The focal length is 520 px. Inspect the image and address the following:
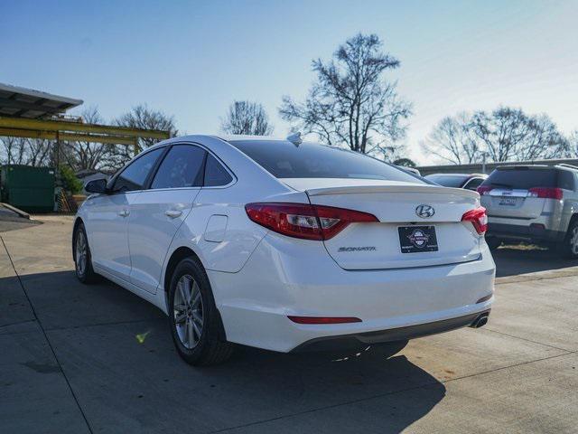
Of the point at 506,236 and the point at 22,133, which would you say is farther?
the point at 22,133

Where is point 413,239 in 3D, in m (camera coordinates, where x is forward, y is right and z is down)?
(3.04, 0.73, 0.13)

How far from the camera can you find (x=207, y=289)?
3.25 m

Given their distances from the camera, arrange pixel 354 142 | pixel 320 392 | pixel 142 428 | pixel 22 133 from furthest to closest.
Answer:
1. pixel 354 142
2. pixel 22 133
3. pixel 320 392
4. pixel 142 428

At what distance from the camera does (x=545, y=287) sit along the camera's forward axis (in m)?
6.75

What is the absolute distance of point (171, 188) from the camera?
406 cm

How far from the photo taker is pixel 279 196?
2.92 metres

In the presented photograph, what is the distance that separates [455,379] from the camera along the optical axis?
346cm

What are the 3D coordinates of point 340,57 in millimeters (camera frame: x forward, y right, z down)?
(41094, 4107, -12606)

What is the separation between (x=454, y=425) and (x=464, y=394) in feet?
1.53

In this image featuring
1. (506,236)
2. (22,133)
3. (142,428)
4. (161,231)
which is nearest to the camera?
(142,428)

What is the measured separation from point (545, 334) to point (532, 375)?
1.20 m

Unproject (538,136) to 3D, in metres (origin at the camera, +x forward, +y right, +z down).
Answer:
(55.69, 26.76, -8.57)

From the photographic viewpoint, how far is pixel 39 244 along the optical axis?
9.12 m

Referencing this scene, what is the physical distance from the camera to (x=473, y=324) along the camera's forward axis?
10.9 feet

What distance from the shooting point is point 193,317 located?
3500 millimetres

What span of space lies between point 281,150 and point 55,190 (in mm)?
18117

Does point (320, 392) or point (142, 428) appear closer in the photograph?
point (142, 428)

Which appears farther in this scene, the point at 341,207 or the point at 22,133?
the point at 22,133

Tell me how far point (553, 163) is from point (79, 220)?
2579 cm

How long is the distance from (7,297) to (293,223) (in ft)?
12.3

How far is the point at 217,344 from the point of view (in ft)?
10.8

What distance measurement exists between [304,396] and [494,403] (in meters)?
1.12
